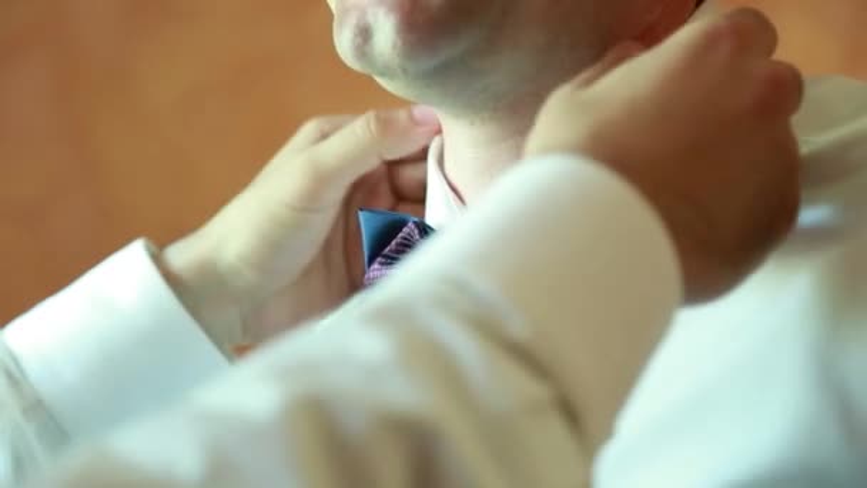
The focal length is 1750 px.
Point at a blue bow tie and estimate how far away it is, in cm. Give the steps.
Pixel: (388, 239)
Edge pixels: (365, 283), (409, 216)
Size in pixels = sqrt((409 - 365)^2 + (283 - 216)^2) = 80 px
Physical size ≈ 4.2 cm
Distance = focal length * physical size / size in pixels = 1750 * 4.2 / 80 = 91.9 cm
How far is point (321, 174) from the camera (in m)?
0.885
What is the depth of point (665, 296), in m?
0.575
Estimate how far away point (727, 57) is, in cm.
62.0
